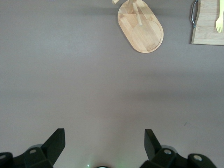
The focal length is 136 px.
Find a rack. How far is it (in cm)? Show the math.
Pixel: (145, 30)
Opposite edges: (125, 36), (155, 15)
Apparent size = √((155 − 125)² + (36 − 15)²) = 37 px
Physical size ≈ 13.7 cm
Distance from the camera = focal length × physical size ÷ apparent size = 136 × 13.7 ÷ 37 = 50.4 cm
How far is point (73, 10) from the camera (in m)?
0.54
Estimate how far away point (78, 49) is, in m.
0.57
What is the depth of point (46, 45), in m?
0.56
